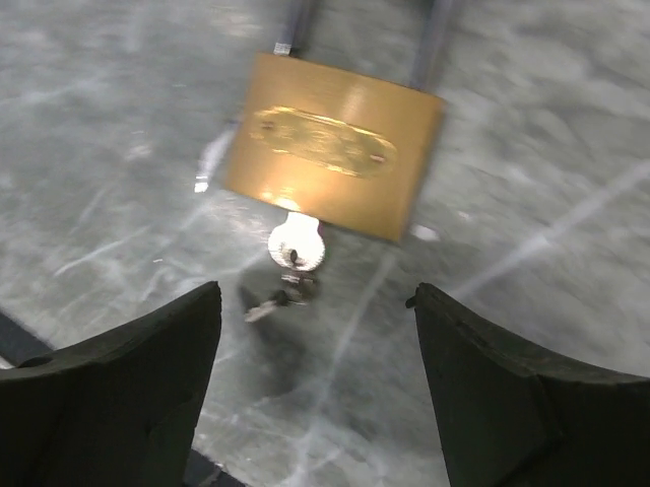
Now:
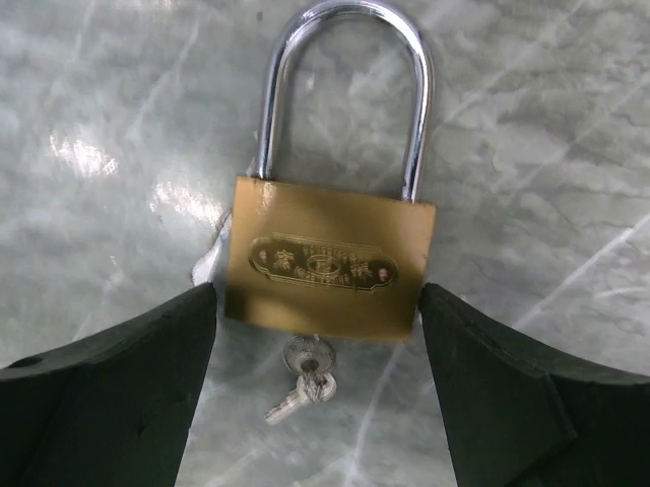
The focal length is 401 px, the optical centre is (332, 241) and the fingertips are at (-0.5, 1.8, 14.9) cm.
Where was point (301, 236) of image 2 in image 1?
[306, 111]
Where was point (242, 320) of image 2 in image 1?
[234, 190]
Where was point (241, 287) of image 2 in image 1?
[238, 157]
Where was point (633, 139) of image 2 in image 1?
out of view
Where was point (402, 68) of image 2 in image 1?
out of view
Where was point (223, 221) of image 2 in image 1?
[240, 106]
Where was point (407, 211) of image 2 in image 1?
[412, 99]
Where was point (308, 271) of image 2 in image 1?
[306, 147]
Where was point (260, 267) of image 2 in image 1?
[262, 138]
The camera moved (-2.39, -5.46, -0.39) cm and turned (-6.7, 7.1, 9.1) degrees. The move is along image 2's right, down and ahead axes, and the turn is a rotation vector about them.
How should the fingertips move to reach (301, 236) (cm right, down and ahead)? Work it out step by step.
Match in image 1: (306, 111)
Lens distortion: small
Corrected for the turn = (306, 111) rotated by (6.7, -7.1, -9.1) degrees = (228, 64)
Parallax in y = 64 - 236 = -172 px
Pixels from centre = 64 - 241 = -177 px
Depth = (focal length * move down - pixels from centre * move ahead) / parallax = (401 * (-5.46) - (-177) * (-0.39)) / (-172) = (-2189.46 - 69.03) / (-172) = -2258.49 / (-172) = 13.1 cm
Right of the camera = (x - centre x) * depth / focal length = (301 - 332) * 13.1 / 401 = -1.0 cm
Down from the camera = (y - centre y) * depth / focal length = (236 - 241) * 13.1 / 401 = -0.2 cm
From the fingertips = (right, down, depth) - fingertips = (-1.0, -0.2, 13.1) - (-0.5, 1.8, 14.9) = (-0.5, -2.0, -1.8) cm
Between the fingers? no
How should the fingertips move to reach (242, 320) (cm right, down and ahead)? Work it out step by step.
Match in image 1: (234, 190)
Lens distortion: small
Corrected for the turn = (234, 190) rotated by (6.7, -7.1, -9.1) degrees = (166, 160)
Parallax in y = 160 - 320 = -160 px
Pixels from centre = 160 - 241 = -81 px
Depth = (focal length * move down - pixels from centre * move ahead) / parallax = (401 * (-5.46) - (-81) * (-0.39)) / (-160) = (-2189.46 - 31.59) / (-160) = -2221.05 / (-160) = 13.9 cm
Right of the camera = (x - centre x) * depth / focal length = (242 - 332) * 13.9 / 401 = -3.1 cm
Down from the camera = (y - centre y) * depth / focal length = (320 - 241) * 13.9 / 401 = 2.7 cm
From the fingertips = (right, down, depth) - fingertips = (-3.1, 2.7, 13.9) - (-0.5, 1.8, 14.9) = (-2.6, 0.9, -1.0) cm
Between the fingers? maybe
